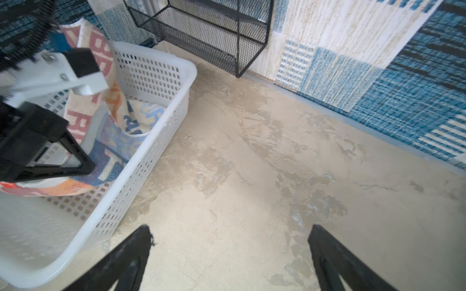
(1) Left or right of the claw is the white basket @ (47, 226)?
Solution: left
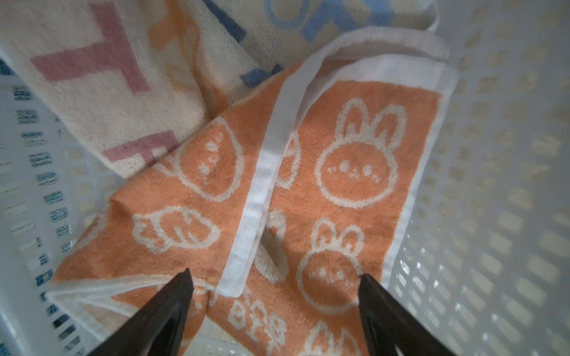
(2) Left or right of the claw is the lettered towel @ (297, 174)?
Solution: right
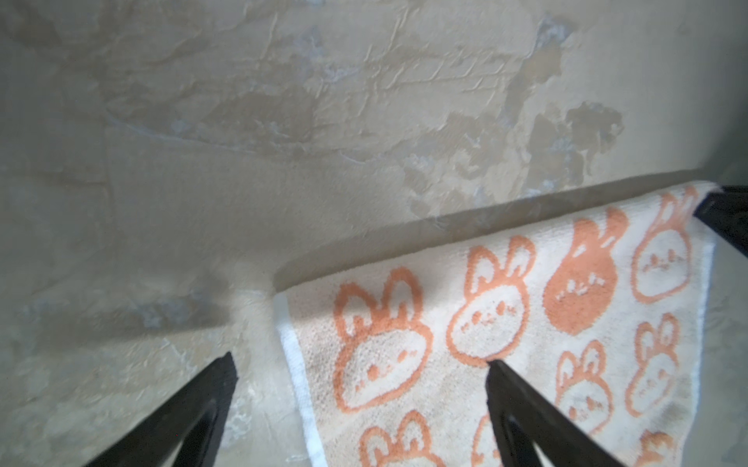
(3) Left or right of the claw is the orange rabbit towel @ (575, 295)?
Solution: right
